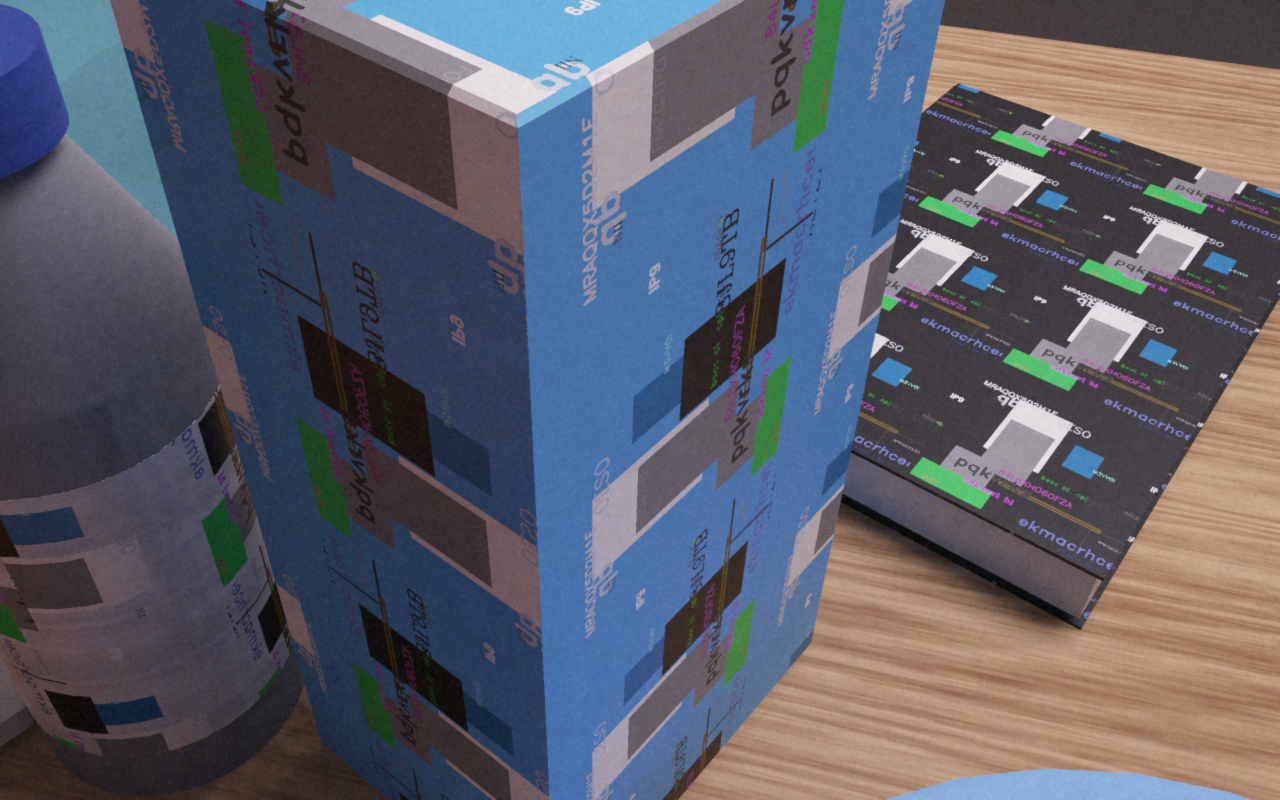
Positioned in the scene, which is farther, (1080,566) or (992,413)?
(992,413)

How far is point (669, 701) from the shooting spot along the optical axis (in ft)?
0.688

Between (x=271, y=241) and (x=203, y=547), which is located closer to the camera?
(x=271, y=241)

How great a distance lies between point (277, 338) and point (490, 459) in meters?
0.039

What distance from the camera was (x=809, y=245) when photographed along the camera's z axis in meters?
0.169

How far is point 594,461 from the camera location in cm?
14.6

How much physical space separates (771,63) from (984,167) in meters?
0.272

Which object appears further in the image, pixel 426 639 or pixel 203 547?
pixel 203 547

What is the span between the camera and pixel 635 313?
0.451 feet

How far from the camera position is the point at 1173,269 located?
349 mm

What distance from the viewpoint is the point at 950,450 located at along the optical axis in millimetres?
292

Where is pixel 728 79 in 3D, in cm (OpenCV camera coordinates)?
(1.0, -3.5, 13.1)

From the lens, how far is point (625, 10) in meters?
0.122

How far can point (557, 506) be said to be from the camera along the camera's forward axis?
0.144m

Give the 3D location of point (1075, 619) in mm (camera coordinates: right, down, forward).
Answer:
(101, 51, 277)

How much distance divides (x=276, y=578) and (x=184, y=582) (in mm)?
15

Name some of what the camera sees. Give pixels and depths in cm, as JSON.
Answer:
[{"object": "book", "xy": [1051, 342], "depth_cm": 32.3}]

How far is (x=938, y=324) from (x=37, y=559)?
22.9cm
